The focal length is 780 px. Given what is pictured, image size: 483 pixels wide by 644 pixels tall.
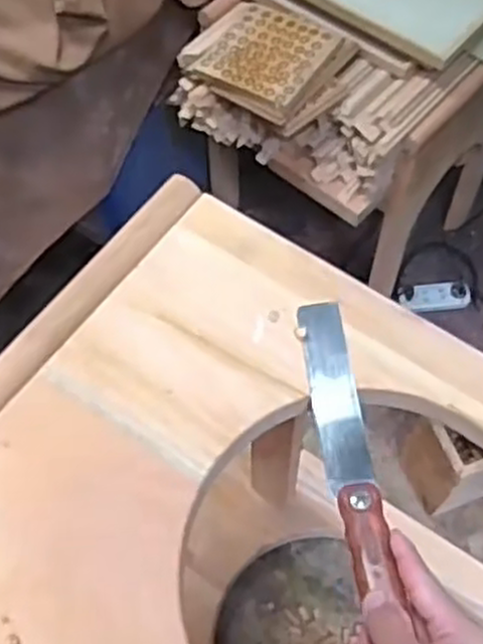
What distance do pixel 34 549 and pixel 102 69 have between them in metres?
1.082

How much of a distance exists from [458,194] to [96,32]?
94.7cm

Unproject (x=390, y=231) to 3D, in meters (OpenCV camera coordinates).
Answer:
(0.292, -0.175, 1.506)

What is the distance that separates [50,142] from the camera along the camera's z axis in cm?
143.1

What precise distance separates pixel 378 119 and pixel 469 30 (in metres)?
0.243

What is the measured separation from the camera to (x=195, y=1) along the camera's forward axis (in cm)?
145.7

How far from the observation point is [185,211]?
661mm

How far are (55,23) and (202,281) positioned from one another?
0.793 meters

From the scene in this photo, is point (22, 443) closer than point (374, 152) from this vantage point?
Yes

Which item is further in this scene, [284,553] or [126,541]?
[284,553]

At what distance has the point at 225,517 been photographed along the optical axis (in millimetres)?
973

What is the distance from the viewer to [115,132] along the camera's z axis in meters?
1.510

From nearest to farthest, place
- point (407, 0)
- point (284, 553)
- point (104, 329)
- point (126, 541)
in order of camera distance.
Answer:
point (126, 541)
point (104, 329)
point (284, 553)
point (407, 0)

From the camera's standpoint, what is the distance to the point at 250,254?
64.3cm

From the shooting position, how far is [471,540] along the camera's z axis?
3.212 feet

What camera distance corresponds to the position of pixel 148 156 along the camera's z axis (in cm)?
159.4

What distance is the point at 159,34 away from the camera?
58.11 inches

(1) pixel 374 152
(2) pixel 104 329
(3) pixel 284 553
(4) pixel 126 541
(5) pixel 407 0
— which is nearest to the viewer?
(4) pixel 126 541

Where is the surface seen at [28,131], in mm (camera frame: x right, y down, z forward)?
(-367, -329, 1382)

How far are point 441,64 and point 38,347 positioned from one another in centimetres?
97.5

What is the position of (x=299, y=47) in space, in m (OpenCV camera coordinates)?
(0.095, -0.444, 1.277)

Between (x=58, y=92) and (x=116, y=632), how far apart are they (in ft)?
3.585

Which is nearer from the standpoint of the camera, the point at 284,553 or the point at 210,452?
the point at 210,452
